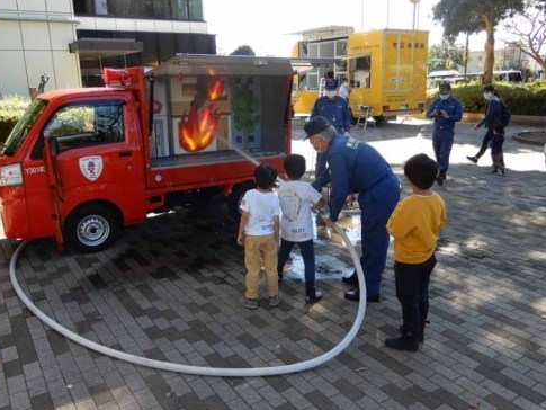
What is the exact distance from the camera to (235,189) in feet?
23.1

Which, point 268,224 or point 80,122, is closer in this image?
point 268,224

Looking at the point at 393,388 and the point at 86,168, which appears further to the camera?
the point at 86,168

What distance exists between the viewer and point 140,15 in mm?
30118

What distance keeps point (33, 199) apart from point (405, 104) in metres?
14.8

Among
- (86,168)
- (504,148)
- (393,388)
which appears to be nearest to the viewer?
(393,388)

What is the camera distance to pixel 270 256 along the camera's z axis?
441 cm

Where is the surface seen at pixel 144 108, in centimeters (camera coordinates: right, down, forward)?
(-157, -118, 595)

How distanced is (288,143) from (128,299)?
12.4 ft

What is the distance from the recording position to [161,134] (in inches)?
274

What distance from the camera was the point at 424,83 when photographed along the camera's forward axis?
58.7 feet

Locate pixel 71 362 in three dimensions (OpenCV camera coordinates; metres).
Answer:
(-1.54, 1.20, 3.75)

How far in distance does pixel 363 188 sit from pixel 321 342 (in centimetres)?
140

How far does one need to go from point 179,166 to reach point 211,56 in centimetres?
155

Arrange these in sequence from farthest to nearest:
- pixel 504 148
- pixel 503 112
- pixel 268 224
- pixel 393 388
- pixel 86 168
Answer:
pixel 504 148 > pixel 503 112 > pixel 86 168 > pixel 268 224 > pixel 393 388

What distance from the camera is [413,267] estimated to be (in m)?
3.59

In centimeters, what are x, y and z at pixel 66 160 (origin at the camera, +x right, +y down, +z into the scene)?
(-233, -50, 552)

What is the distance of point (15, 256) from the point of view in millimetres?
5725

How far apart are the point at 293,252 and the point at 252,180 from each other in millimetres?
1480

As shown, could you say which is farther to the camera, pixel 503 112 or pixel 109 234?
pixel 503 112

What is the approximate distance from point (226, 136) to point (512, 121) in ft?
48.5

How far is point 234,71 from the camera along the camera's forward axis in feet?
20.7

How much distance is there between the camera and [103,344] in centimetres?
400
